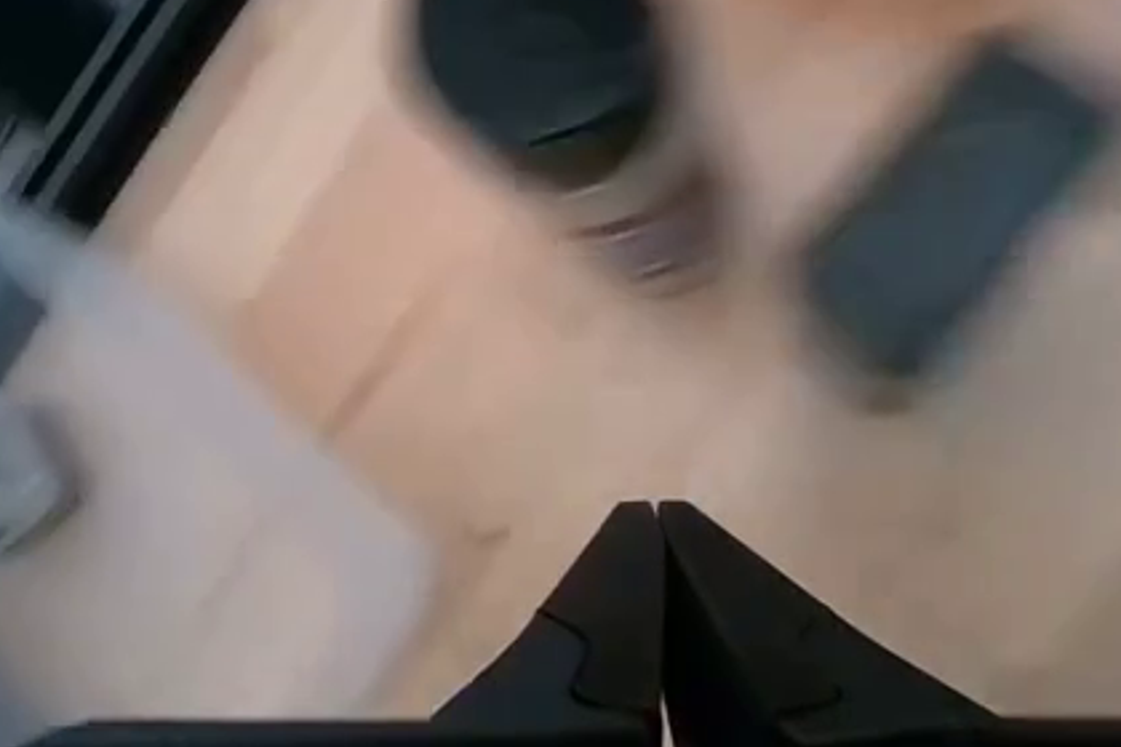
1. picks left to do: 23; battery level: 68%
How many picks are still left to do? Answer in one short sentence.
There are 23 picks left to do.
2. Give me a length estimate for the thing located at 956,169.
5.3 centimetres
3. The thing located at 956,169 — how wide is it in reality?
2.4 centimetres
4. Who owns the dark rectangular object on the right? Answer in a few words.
Can't tell from the photo.
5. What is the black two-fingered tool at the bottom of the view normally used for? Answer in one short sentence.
It is normally used for grasping and moving objects.
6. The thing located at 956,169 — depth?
13.7 centimetres
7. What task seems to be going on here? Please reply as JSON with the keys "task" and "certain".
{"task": "moving a gripper over a tabletop with objects on it", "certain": false}
